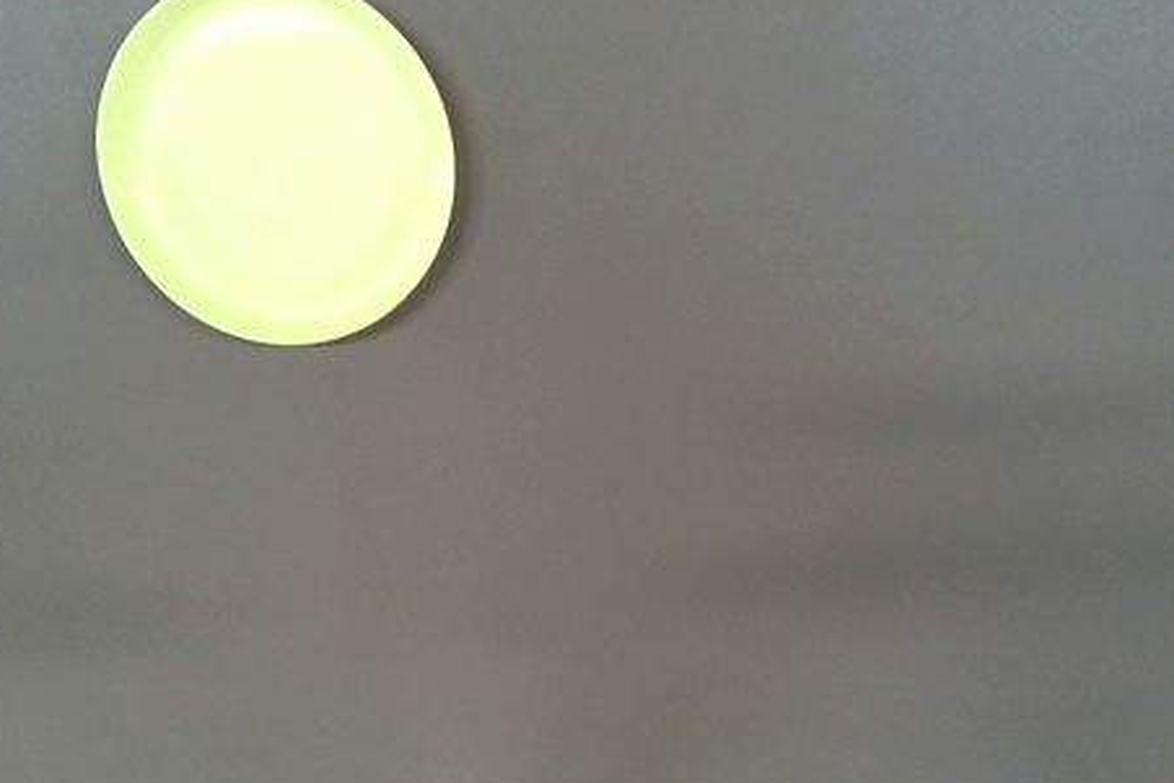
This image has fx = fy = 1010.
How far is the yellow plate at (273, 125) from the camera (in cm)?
49.4
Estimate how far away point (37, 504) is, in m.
0.602
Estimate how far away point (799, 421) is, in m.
0.591
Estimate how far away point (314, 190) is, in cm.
53.8
